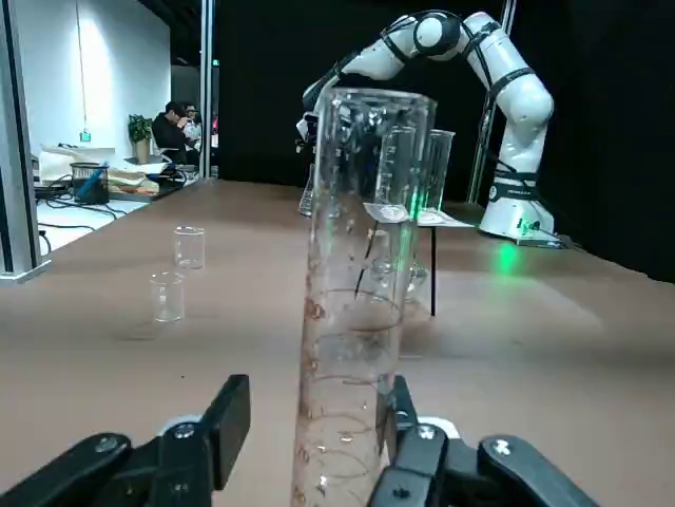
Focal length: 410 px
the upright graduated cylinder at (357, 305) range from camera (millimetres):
121
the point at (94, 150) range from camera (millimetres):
1264
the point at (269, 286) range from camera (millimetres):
617
